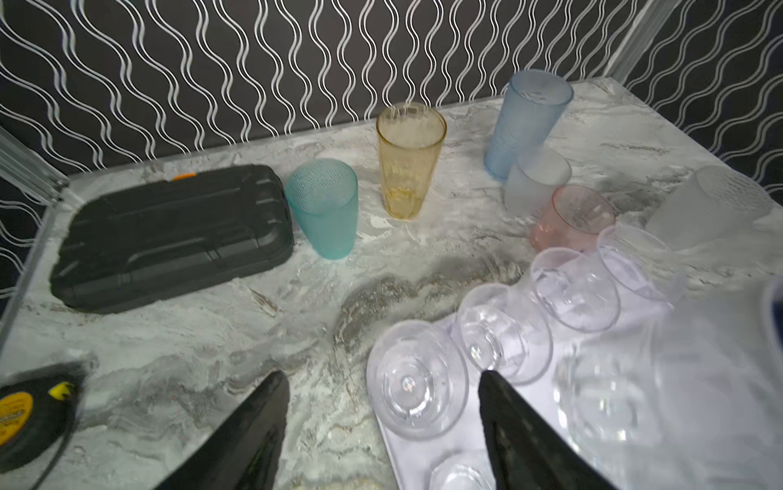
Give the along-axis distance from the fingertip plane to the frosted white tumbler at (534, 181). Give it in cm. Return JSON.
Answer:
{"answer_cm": 29}
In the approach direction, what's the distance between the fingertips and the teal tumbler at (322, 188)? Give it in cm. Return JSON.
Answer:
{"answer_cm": 27}
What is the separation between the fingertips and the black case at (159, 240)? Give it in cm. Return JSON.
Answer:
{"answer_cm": 34}
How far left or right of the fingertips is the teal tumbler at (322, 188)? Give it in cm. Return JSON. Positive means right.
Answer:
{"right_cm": -8}
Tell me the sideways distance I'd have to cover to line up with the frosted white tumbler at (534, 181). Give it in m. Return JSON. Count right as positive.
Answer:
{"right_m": 0.20}
